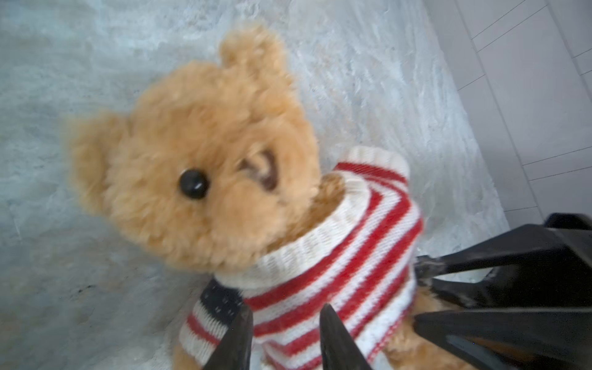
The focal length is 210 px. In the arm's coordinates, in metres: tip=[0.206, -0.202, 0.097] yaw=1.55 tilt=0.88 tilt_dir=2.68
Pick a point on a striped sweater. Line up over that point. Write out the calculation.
Striped sweater: pixel (346, 266)
Where the gripper would land: (265, 308)
Offset right in the image ≈ 0.039 m
Offset up in the image ≈ 0.020 m
Image right, in the arm's axes = (cos(yaw), sin(yaw)) = (cos(1.55), sin(1.55)) = (0.021, 1.000)
Image up, in the arm's axes = (-sin(yaw), cos(yaw)) = (-1.000, 0.021)
Move = offset right × image right + offset up × image up = 0.039 × (0.021, 1.000) + 0.020 × (-1.000, 0.021) = (-0.019, 0.039) m
New position = tip + move = (0.206, -0.202) + (-0.019, 0.039) = (0.187, -0.163) m
Length of the move = √((-0.019)² + 0.039²) = 0.043 m
Lined up before the move (within 0.02 m)? 0.043 ≥ 0.02, so no
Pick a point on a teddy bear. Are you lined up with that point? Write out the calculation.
Teddy bear: pixel (198, 171)
Where the gripper would land: (265, 308)
Offset right in the image ≈ -0.042 m
Offset up in the image ≈ 0.063 m
Image right, in the arm's axes = (cos(yaw), sin(yaw)) = (cos(1.55), sin(1.55)) = (0.021, 1.000)
Image up, in the arm's axes = (-sin(yaw), cos(yaw)) = (-1.000, 0.021)
Move = offset right × image right + offset up × image up = -0.042 × (0.021, 1.000) + 0.063 × (-1.000, 0.021) = (-0.064, -0.041) m
New position = tip + move = (0.206, -0.202) + (-0.064, -0.041) = (0.142, -0.243) m
Length of the move = √((-0.064)² + (-0.041)²) = 0.076 m
Lined up (within 0.02 m)? 0.076 ≥ 0.02, so no
